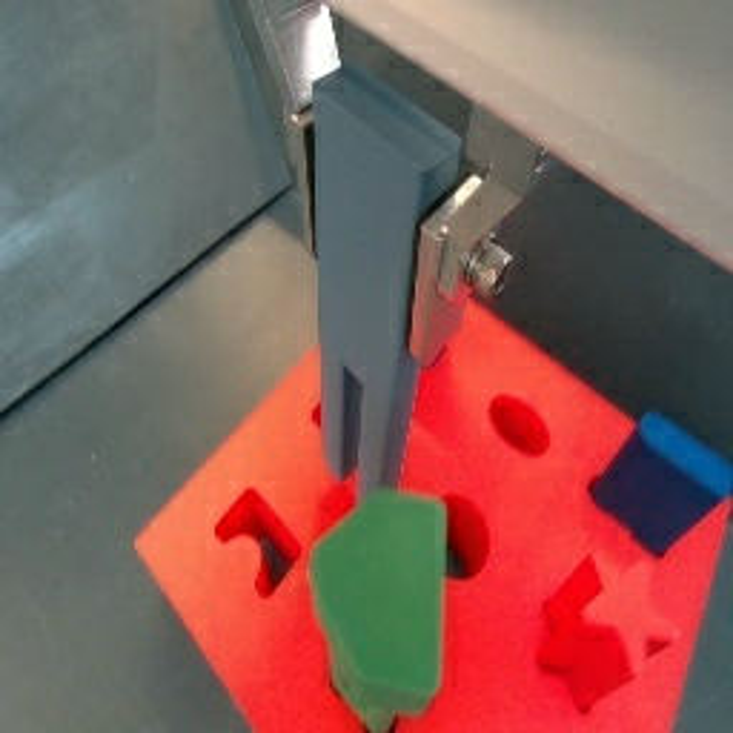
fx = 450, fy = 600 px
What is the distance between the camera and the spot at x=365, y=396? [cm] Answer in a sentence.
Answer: That's 16 cm.
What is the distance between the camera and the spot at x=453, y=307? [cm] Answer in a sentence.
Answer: That's 13 cm.
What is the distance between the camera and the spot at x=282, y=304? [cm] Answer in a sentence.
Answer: That's 38 cm.
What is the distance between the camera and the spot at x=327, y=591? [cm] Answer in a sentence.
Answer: That's 12 cm.
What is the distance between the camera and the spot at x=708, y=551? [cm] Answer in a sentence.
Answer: That's 23 cm.
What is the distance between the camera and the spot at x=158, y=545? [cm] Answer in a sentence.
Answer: That's 23 cm.
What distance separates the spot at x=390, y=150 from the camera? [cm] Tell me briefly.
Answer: About 11 cm from the camera.
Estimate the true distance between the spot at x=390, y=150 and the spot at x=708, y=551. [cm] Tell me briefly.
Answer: Best guess: 24 cm.
